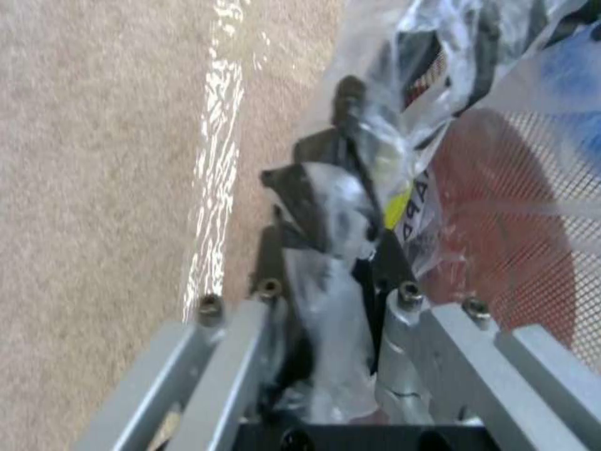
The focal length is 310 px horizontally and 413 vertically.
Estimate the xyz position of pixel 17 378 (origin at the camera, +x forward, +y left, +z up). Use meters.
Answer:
(0.289, 0.270, -0.112)

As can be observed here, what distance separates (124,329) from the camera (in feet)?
1.009

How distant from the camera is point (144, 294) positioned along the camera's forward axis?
0.313 meters

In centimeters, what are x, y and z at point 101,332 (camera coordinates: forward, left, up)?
(30.3, 19.9, -8.2)

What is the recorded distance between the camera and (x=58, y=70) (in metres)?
0.300

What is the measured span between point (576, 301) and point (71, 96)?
429 mm

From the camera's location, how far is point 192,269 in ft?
1.059

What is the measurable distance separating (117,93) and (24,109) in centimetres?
8.3

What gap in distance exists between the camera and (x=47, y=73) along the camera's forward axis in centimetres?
29.8

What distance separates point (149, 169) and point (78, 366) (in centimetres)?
16.3

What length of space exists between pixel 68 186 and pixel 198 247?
13.4cm

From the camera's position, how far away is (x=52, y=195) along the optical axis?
0.297m

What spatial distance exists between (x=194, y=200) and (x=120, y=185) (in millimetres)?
76

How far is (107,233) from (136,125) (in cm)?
8.8

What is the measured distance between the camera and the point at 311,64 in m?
0.329

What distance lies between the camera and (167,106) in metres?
0.319

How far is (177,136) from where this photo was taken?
320 millimetres

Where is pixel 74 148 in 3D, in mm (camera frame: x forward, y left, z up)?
(302, 224, 56)
